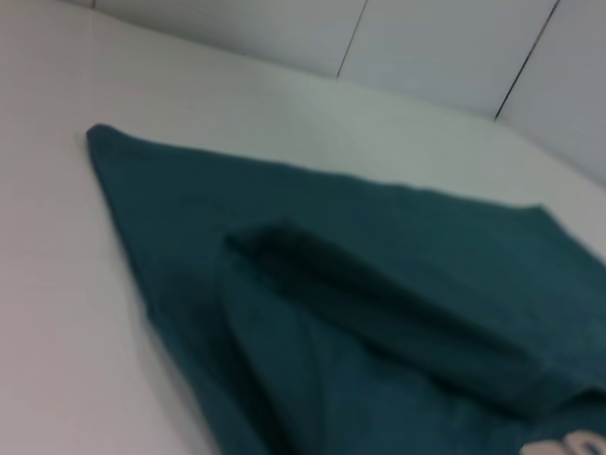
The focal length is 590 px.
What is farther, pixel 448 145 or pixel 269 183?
pixel 448 145

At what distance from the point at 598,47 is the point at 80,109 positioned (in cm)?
89.1

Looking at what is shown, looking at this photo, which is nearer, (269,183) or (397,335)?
(397,335)

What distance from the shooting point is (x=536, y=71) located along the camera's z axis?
1.134 m

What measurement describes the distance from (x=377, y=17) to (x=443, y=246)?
56.7 cm

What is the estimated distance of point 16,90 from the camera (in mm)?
504

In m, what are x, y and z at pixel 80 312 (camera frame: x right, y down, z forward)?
(-0.112, 0.043, 0.301)

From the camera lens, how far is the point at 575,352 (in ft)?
1.457

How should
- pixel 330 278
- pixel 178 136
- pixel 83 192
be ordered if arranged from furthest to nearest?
pixel 178 136 > pixel 83 192 > pixel 330 278

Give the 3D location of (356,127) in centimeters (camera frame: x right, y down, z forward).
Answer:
(7.0, -13.1, 78.5)

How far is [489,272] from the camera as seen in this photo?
0.519m

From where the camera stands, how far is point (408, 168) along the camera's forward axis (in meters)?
0.705

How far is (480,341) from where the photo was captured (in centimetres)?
34.2

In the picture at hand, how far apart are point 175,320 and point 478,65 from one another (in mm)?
949

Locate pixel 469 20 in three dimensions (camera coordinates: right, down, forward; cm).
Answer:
(29.0, -36.1, 104.9)

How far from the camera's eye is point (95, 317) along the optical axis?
0.301m

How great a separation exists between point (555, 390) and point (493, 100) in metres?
0.919

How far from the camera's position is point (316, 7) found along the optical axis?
0.924 metres

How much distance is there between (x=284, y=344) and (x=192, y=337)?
0.167 feet

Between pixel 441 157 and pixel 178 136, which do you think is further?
pixel 441 157

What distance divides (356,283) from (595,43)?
909mm

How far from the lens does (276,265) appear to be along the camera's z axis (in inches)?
13.69

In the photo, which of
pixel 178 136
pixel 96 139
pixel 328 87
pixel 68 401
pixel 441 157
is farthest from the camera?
pixel 328 87
